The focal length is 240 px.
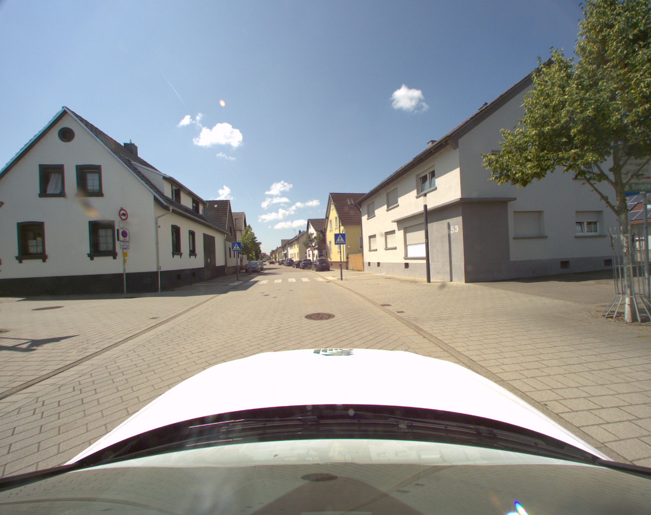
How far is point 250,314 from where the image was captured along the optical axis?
6819 mm

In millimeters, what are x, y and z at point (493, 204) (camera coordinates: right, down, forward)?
(7689, -2416, 11469)

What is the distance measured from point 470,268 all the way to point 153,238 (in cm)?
1580

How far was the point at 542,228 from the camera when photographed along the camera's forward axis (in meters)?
12.1

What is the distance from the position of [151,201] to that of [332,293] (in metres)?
10.7

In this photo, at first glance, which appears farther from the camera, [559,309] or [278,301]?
[278,301]

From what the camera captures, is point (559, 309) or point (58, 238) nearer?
point (559, 309)

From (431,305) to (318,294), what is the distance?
456cm

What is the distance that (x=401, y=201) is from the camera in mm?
16398

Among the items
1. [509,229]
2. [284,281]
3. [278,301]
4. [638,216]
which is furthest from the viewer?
[638,216]

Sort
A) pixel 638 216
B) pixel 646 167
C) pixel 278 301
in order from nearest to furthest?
pixel 646 167 < pixel 278 301 < pixel 638 216

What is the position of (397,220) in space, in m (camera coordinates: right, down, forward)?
(4.49, -2.37, 16.29)

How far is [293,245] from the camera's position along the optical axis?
68.6 metres

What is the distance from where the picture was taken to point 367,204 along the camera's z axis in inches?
890

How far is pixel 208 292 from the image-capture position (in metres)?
12.5

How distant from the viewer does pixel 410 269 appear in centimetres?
1567

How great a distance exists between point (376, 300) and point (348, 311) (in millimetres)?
1731

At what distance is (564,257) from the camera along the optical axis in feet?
39.9

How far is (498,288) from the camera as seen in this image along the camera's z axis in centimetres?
938

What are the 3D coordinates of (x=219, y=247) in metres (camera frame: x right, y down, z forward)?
(-11.46, -0.83, 25.29)

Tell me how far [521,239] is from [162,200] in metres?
18.1

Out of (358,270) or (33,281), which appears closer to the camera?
(33,281)

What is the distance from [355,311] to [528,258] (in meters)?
10.3
